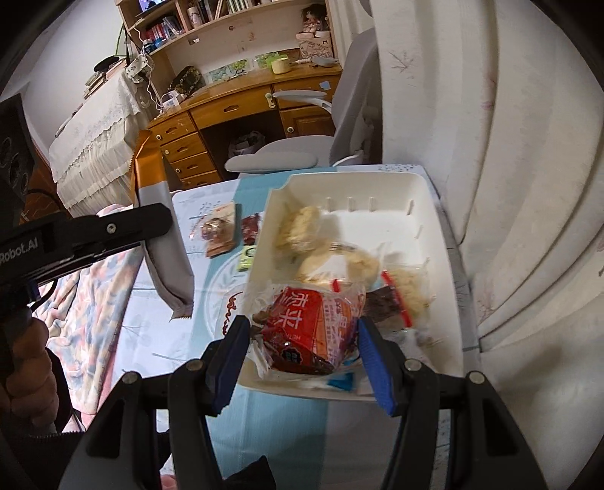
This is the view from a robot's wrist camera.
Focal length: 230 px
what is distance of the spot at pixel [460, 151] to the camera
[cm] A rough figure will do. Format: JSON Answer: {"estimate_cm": 25}
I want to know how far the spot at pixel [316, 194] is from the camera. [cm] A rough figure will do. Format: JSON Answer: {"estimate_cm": 39}
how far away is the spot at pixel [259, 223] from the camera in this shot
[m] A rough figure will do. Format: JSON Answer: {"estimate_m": 0.42}
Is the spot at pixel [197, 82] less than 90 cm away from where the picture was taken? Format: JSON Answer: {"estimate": false}
